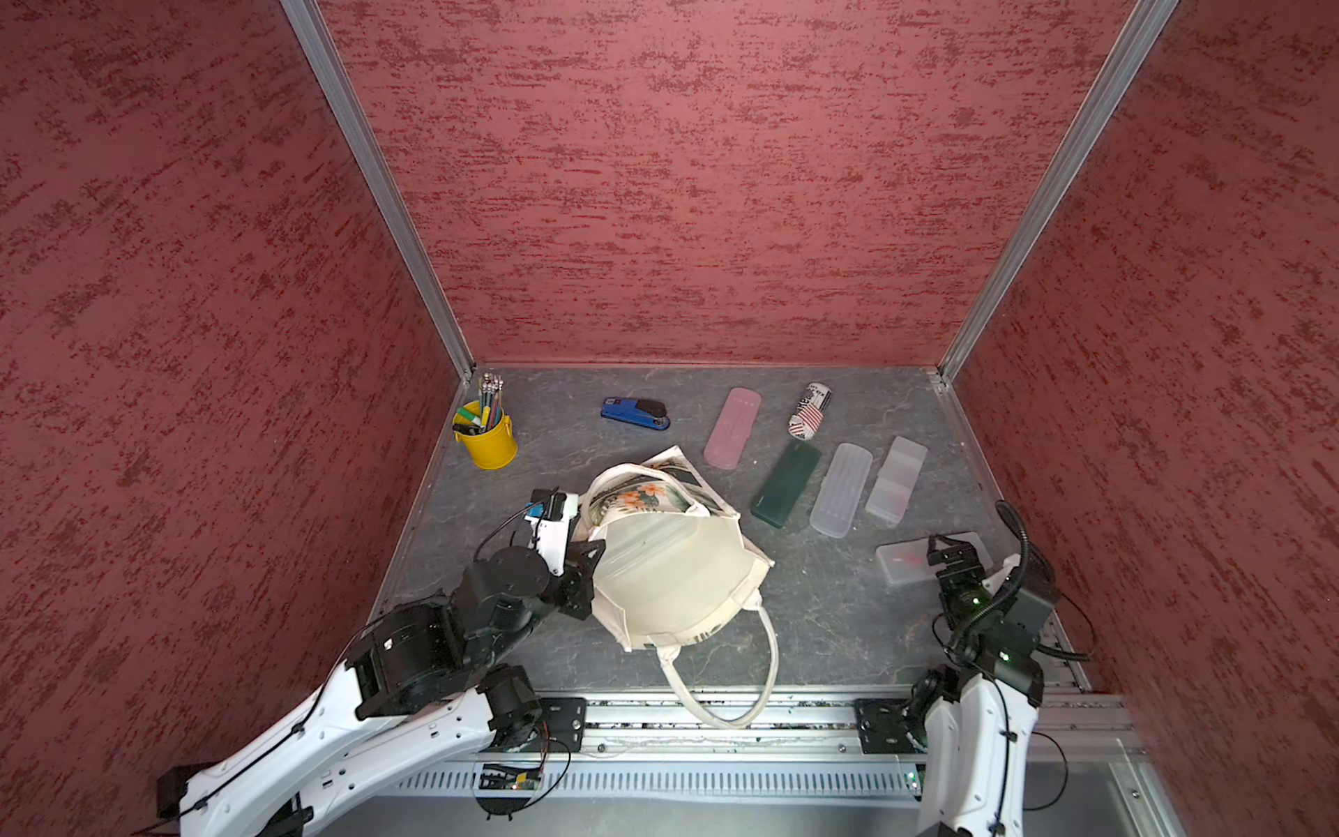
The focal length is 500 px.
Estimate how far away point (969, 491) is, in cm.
102.8
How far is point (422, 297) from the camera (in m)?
1.071
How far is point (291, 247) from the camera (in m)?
0.717
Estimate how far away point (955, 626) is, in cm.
76.6
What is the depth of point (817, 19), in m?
0.721
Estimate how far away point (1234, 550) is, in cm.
61.8
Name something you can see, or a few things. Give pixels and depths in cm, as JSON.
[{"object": "green pencil case", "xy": [788, 481], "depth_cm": 103.3}, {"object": "yellow pen cup", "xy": [482, 423], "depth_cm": 98.6}]
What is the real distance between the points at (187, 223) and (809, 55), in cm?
83.1
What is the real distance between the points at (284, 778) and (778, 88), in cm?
101.4
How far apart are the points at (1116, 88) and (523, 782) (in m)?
1.364
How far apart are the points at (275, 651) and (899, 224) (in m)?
1.230
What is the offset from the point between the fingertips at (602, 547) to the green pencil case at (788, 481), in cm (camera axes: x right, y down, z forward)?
32.0, -3.9, 36.7
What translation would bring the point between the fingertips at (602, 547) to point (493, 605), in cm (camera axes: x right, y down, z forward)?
-6.0, -0.6, -21.8
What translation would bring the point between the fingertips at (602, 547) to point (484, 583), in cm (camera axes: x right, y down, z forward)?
-6.6, -2.8, -22.5
